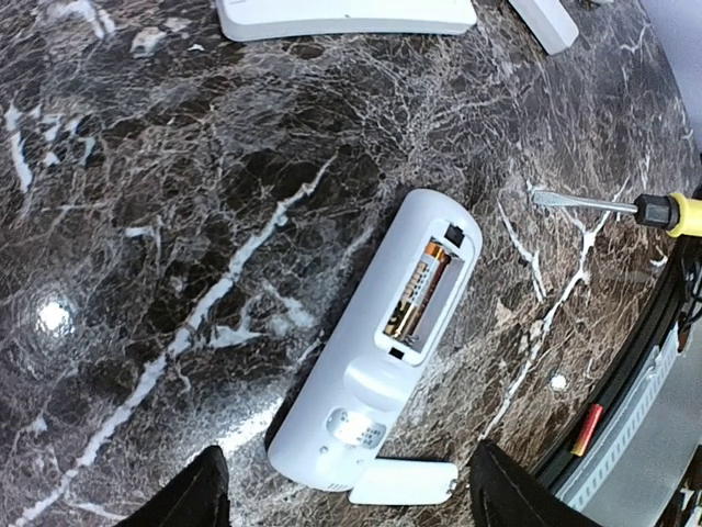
<question>What is the Euclidean distance from the gripper fingertips to the screwdriver? In centimeters, please. Answer in a sentence.</question>
<answer>The distance separating the screwdriver from the fingertips is 14.4 centimetres.</answer>
<question>How far to the side of the end effector does the battery near (x=418, y=291) lie? In centimeters, please. Answer in a sentence.</question>
<answer>The lateral shift required before the jaws line up with the battery near (x=418, y=291) is 2.8 centimetres right.</answer>
<question>Should the arm shift up or down, in the image from its camera, to be aimed at the battery near (x=418, y=291)? Answer in a sentence.</question>
<answer>To point straight at the battery near (x=418, y=291), the robot's hand shifts in its camera picture up.</answer>
<question>Please estimate how far the battery near (x=418, y=291) lies ahead of the gripper tips along its pointing axis. In centimeters, please. Answer in a sentence.</question>
<answer>Looking down the gripper's axis, the fingertips are behind the battery near (x=418, y=291) by 7.1 centimetres.</answer>
